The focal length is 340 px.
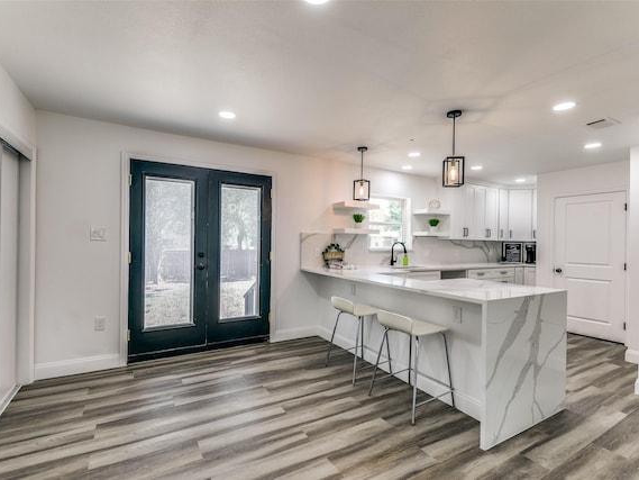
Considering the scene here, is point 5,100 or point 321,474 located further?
point 5,100

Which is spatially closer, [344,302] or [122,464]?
[122,464]

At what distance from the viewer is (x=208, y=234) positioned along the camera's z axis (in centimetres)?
386

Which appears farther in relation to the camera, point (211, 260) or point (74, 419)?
point (211, 260)

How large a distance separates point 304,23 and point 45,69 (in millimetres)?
1881

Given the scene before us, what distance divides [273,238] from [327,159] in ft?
4.46

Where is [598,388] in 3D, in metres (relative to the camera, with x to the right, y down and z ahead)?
(2.51, 1.34, 3.09)

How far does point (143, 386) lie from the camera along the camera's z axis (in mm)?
2998

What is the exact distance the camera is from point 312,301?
4.61 meters

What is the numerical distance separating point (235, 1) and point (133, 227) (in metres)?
2.57

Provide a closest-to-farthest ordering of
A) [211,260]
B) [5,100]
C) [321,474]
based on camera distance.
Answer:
[321,474]
[5,100]
[211,260]

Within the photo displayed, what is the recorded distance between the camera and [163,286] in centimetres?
364

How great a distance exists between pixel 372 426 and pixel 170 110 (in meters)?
3.06

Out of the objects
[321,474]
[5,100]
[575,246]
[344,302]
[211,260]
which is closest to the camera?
[321,474]

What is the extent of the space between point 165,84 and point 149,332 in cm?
245

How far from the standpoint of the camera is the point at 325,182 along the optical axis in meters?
4.71

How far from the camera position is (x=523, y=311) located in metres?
2.41

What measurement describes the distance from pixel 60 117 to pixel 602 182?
21.2 feet

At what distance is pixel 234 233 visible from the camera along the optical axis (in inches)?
160

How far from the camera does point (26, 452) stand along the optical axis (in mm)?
2070

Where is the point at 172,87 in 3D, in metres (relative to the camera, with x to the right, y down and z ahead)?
(-1.11, -1.15, 2.56)

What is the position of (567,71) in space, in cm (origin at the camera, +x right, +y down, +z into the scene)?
(162, -110, 223)

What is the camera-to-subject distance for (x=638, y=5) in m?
1.61
